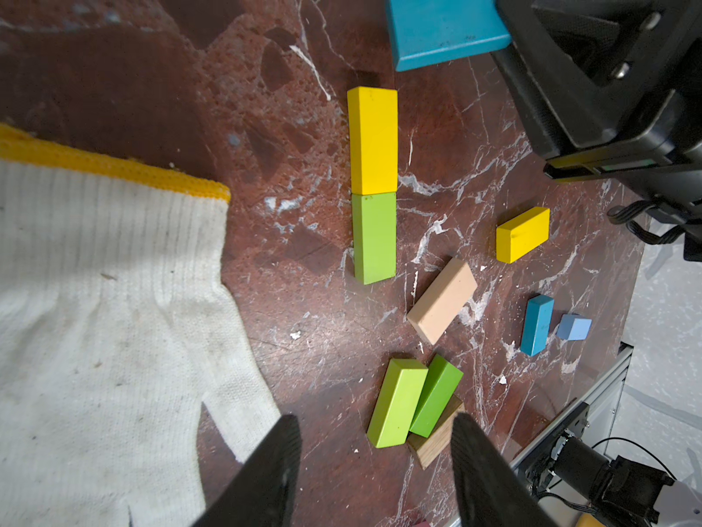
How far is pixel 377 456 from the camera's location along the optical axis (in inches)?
9.54

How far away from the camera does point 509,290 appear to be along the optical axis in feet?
0.937

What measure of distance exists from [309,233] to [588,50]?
6.91 inches

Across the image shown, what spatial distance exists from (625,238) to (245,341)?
550 mm

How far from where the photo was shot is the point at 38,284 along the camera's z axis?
0.370 ft

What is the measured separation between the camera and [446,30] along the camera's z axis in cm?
13.3

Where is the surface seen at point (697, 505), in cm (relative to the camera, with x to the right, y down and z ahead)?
(38.8, 25.3, 29.7)

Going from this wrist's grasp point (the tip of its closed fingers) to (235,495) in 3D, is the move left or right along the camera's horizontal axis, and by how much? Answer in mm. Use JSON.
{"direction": "left", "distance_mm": 33}

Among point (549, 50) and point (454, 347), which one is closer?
point (549, 50)

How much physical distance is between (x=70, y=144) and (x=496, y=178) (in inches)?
9.89

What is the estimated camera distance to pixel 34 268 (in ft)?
0.365

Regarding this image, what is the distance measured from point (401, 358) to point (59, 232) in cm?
20.0

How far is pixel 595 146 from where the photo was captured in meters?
0.131

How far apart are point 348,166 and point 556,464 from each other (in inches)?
21.40

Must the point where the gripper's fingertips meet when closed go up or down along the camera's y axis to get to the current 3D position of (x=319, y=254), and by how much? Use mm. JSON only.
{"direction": "up", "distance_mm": 55}

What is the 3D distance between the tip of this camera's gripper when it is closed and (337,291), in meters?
0.097

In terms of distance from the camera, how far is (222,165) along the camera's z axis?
0.455ft

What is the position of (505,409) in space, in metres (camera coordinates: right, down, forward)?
(0.188, 0.166, 0.343)

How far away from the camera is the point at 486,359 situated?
0.294m

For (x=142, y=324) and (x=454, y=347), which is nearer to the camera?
(x=142, y=324)

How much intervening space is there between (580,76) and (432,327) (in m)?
0.159

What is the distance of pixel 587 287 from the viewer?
0.385m

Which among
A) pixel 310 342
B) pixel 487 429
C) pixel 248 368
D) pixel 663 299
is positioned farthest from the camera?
pixel 663 299

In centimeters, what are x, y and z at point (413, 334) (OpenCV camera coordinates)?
(5.0, 5.3, 23.0)

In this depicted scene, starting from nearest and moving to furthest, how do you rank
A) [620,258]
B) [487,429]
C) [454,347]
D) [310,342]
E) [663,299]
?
[310,342] → [454,347] → [487,429] → [620,258] → [663,299]

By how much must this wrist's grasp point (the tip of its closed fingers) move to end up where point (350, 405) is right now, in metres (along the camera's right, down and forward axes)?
(-0.008, 0.045, 0.119)
